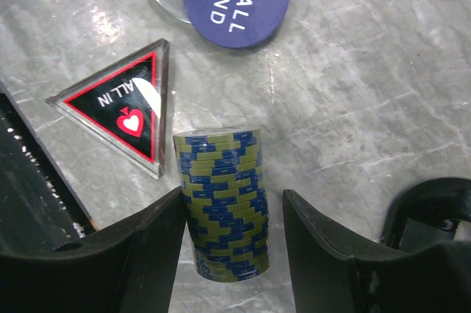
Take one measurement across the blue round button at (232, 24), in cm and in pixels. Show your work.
Actual span ≈ 4.0 cm
Endpoints: (192, 24), (280, 24)
Apparent span = 280 - 192 = 88 px
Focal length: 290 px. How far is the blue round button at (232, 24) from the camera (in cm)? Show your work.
Distance from the camera = focal length · actual span / apparent span = 290 · 4.0 / 88 = 13.2 cm
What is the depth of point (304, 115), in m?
0.149
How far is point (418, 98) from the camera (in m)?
0.143
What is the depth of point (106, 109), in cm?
15.1
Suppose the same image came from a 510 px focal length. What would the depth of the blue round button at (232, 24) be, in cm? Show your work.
Distance from the camera = focal length · actual span / apparent span = 510 · 4.0 / 88 = 23.2 cm
